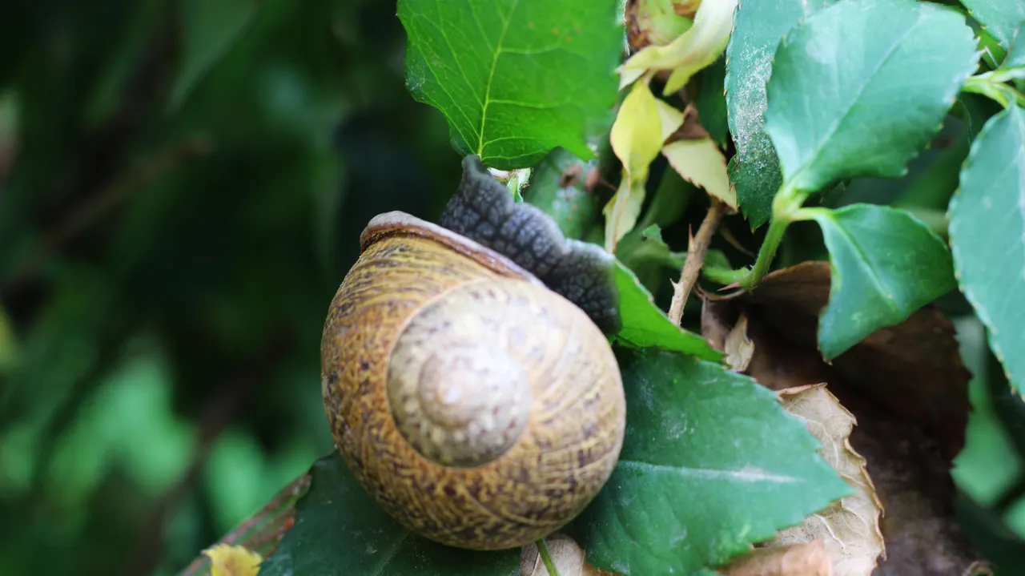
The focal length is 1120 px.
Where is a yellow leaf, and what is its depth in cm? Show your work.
Location: (634, 157)
Endpoints: (614, 251), (647, 83)
Size in pixels = sqrt((647 - 614)^2 + (251 - 83)^2) = 171 px
Physical size ≈ 1.6 cm
Distance = focal length * physical size / size in pixels = 1120 * 1.6 / 171 = 10.5 cm
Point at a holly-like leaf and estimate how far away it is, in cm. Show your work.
Location: (700, 470)
Endpoints: (579, 538), (793, 417)
Size in pixels = sqrt((793 - 579)^2 + (538 - 417)^2) = 246 px
Physical size ≈ 2.0 cm
Distance = focal length * physical size / size in pixels = 1120 * 2.0 / 246 = 9.1 cm
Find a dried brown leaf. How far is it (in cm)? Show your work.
Location: (881, 400)
Endpoints: (779, 271), (979, 564)
Size in pixels = sqrt((979 - 779)^2 + (564 - 271)^2) = 355 px
Physical size ≈ 3.5 cm
Distance = focal length * physical size / size in pixels = 1120 * 3.5 / 355 = 11.0 cm
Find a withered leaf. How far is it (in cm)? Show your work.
Location: (879, 358)
Endpoints: (762, 282), (967, 411)
Size in pixels = sqrt((967 - 762)^2 + (411 - 282)^2) = 242 px
Physical size ≈ 2.4 cm
Distance = focal length * physical size / size in pixels = 1120 * 2.4 / 242 = 11.1 cm
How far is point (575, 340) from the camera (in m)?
0.09
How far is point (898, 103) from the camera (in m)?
0.09
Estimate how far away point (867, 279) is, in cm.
9.2
